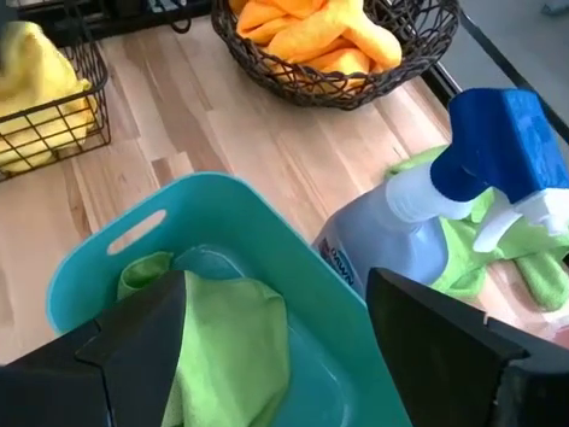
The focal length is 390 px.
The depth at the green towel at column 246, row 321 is 37 cm.
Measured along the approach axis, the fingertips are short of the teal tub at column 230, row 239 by 29 cm.
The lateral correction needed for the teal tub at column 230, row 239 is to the left.
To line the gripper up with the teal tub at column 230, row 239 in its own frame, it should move 3 cm left and 11 cm down.
